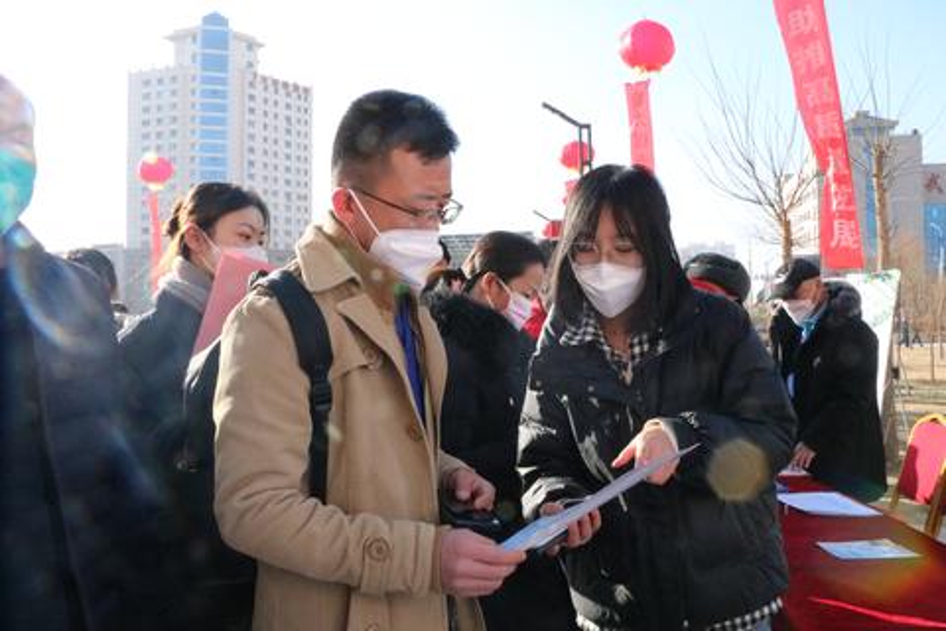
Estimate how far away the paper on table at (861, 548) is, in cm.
245.7
